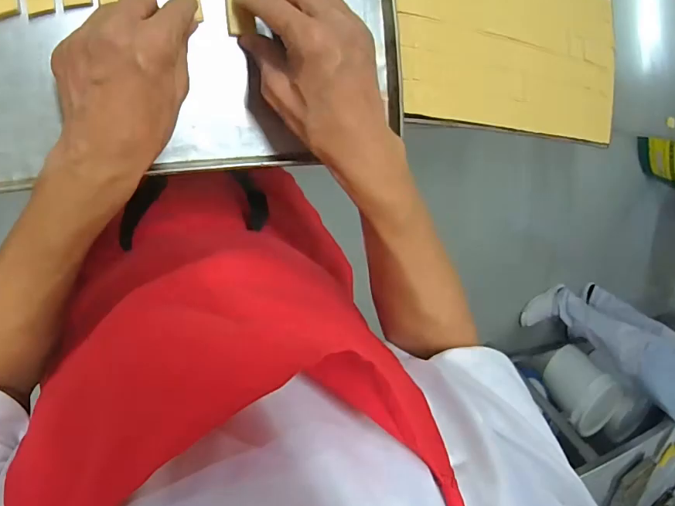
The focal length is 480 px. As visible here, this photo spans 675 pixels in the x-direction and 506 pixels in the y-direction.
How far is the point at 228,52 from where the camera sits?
1.102ft

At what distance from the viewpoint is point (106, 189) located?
0.264m

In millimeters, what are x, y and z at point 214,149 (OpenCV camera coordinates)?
(-94, -82, 359)

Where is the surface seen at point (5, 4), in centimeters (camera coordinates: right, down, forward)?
(-22.3, -19.2, 25.1)

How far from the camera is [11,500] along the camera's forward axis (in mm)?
165

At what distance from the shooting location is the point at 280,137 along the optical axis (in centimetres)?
37.4

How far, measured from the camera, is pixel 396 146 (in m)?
0.331

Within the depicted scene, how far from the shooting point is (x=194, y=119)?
0.347m

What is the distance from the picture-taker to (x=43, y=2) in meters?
0.263

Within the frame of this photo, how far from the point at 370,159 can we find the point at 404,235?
6.6cm

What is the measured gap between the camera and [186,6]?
0.272m

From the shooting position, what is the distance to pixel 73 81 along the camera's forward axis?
9.36 inches

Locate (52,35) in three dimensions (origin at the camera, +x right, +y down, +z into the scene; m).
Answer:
(-0.194, -0.166, 0.276)
